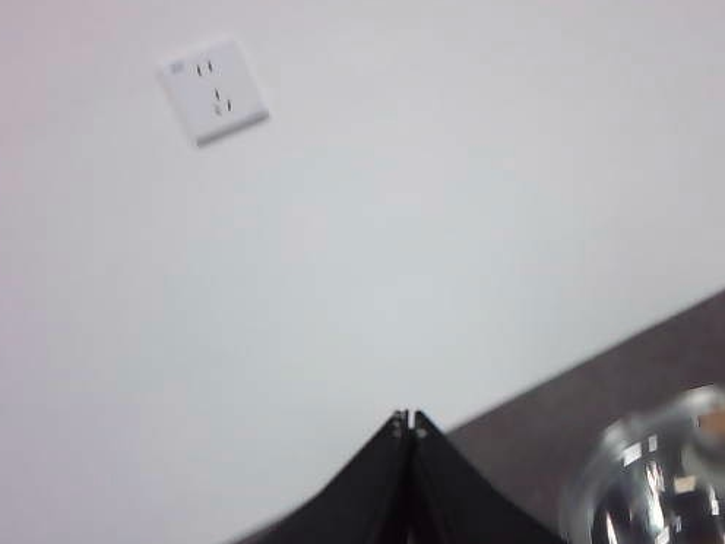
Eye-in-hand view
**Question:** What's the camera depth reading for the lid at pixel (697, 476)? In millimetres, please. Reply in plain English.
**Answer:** The depth of the lid at pixel (697, 476) is 423 mm.

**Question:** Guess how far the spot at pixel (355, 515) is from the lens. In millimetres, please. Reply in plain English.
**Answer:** The estimated depth of the spot at pixel (355, 515) from the camera is 88 mm.

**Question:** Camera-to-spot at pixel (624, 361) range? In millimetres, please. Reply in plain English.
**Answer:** The spot at pixel (624, 361) lies at roughly 910 mm from the camera.

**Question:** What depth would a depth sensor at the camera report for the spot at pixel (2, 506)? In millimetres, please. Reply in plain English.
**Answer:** Looking through the camera, the spot at pixel (2, 506) is about 795 mm away.

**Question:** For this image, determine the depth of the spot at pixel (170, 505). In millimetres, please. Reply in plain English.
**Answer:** From the lens, the spot at pixel (170, 505) is about 841 mm away.

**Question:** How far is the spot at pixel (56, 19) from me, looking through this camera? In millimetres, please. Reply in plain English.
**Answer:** Seen from the camera, the spot at pixel (56, 19) lies at a depth of 722 mm.

